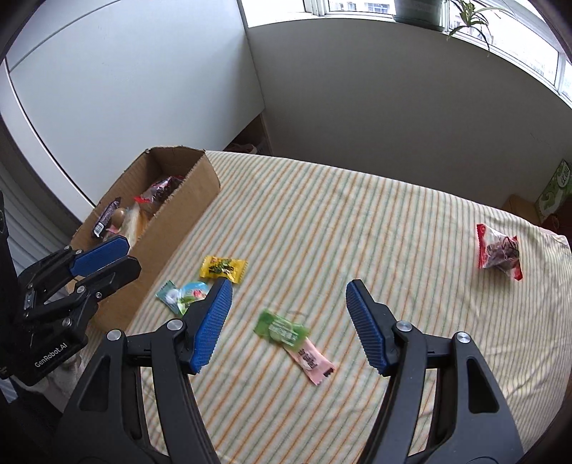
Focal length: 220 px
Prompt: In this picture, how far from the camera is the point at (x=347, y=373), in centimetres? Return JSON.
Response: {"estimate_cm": 14.9}

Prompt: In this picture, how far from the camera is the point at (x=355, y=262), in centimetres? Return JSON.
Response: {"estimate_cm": 20.6}

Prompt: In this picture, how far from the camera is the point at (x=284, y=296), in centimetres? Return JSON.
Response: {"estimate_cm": 20.0}

